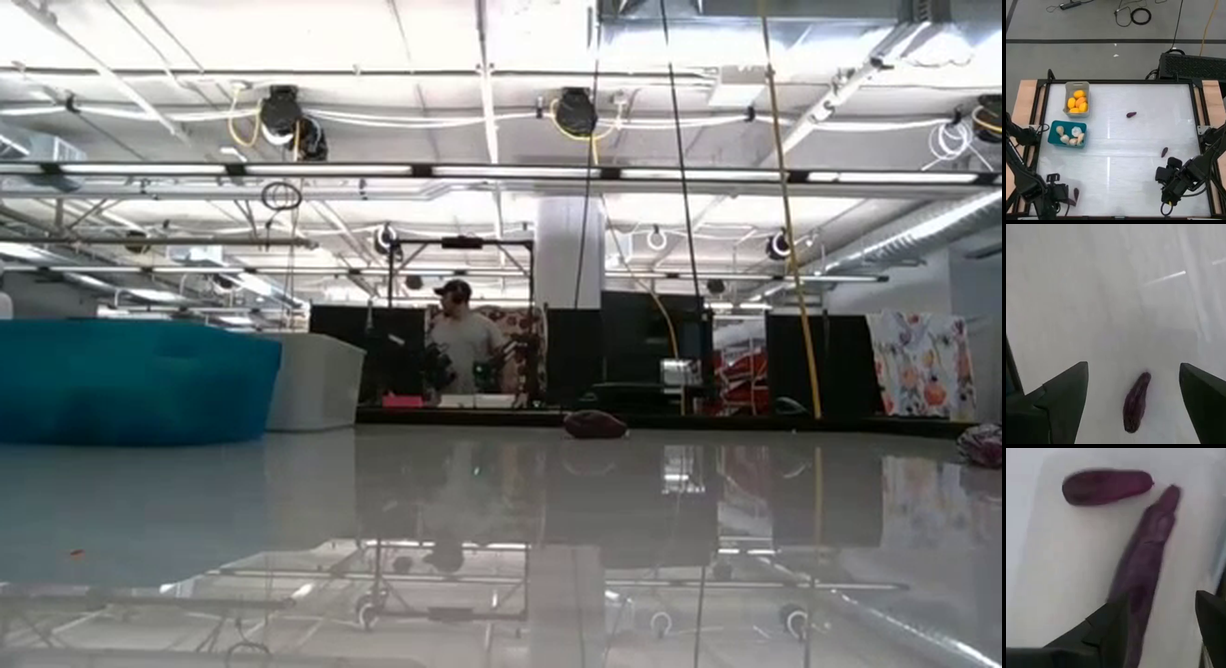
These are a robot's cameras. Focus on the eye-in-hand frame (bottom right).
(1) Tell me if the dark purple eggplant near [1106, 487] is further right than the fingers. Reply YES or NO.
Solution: NO.
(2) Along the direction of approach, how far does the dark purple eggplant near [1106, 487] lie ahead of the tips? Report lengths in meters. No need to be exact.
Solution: 0.06 meters.
